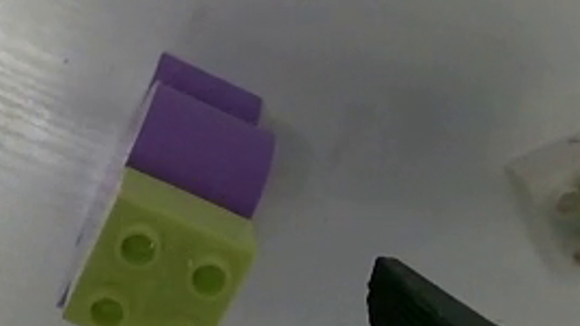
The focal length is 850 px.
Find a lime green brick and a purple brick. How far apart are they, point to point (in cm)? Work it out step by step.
Lime green brick: pixel (171, 260), depth ~ 17.9 cm
Purple brick: pixel (203, 152), depth ~ 19.5 cm
Offset across the image ~ 2.4 cm
Depth offset = 19.5 - 17.9 = 1.6 cm
Distance = sqrt(offset across the image**2 + depth offset**2) = sqrt(2.4**2 + 1.6**2) = 2.9 cm
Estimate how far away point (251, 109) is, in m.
0.24
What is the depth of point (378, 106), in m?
0.25
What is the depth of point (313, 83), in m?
0.24
